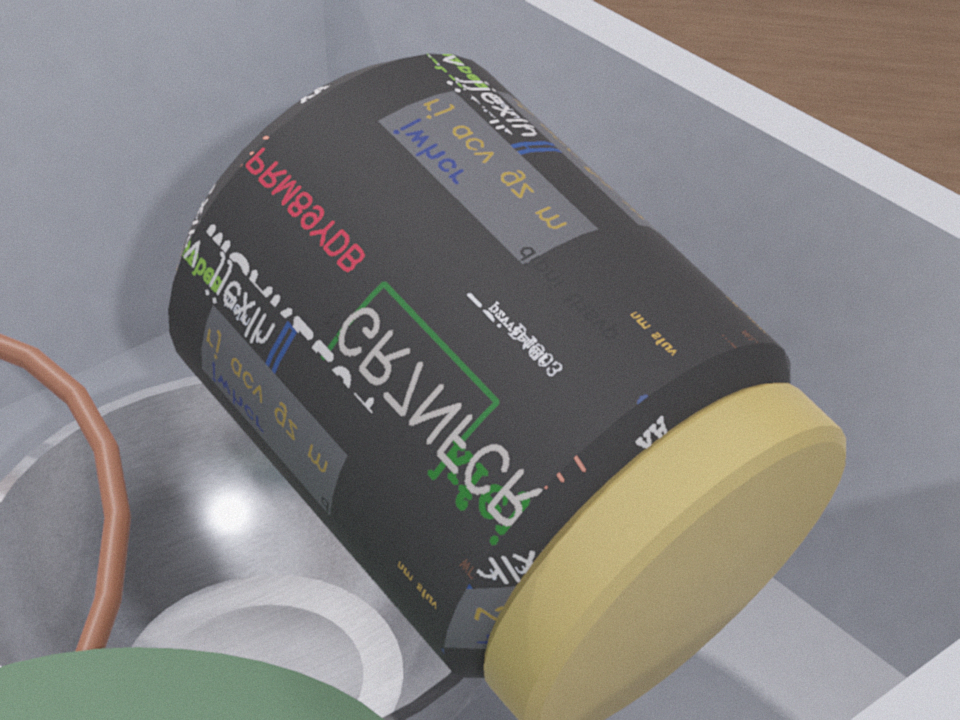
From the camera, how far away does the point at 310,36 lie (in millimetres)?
500

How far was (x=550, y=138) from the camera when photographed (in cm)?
34.8

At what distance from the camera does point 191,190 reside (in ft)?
1.64

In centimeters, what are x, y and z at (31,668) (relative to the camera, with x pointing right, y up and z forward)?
(-8.3, -5.7, 34.0)

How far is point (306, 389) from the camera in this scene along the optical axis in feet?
1.07

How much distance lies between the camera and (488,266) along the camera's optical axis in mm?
316

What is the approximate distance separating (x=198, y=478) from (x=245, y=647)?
0.142 feet

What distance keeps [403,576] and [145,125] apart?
7.88 inches

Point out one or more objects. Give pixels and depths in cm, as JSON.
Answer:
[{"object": "jar", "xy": [499, 385], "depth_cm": 30.7}]

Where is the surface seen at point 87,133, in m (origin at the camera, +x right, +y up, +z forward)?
(-0.100, 0.058, 0.467)

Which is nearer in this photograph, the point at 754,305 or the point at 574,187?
the point at 574,187

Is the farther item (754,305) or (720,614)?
(754,305)

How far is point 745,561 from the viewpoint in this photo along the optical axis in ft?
1.11

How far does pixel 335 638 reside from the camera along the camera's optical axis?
421 mm

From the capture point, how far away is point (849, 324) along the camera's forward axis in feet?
1.26

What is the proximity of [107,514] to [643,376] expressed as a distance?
0.13 meters

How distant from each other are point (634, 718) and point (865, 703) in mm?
52

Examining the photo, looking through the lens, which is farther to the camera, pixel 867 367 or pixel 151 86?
pixel 151 86
